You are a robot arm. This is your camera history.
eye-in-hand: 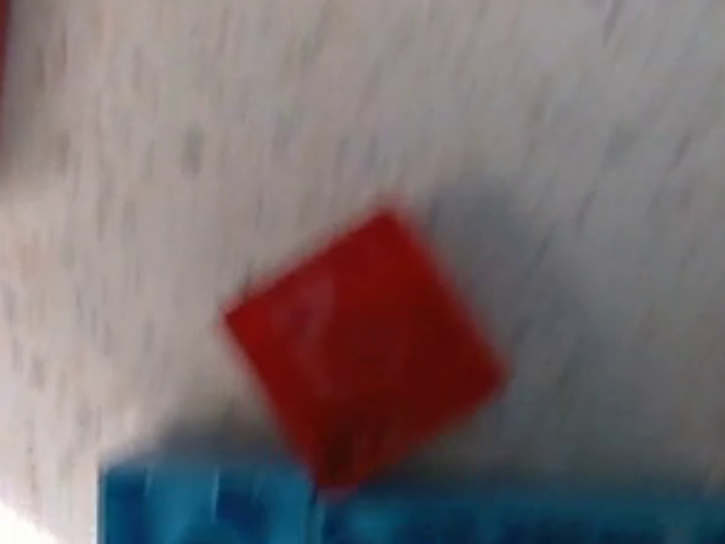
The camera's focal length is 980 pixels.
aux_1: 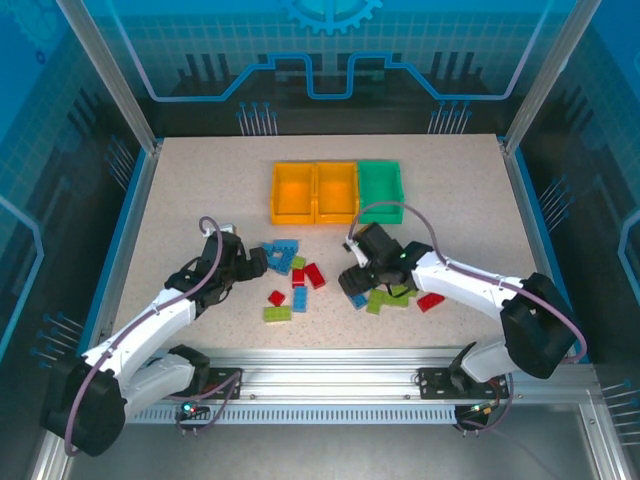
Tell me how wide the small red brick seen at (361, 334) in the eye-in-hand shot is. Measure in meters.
about 0.032 m
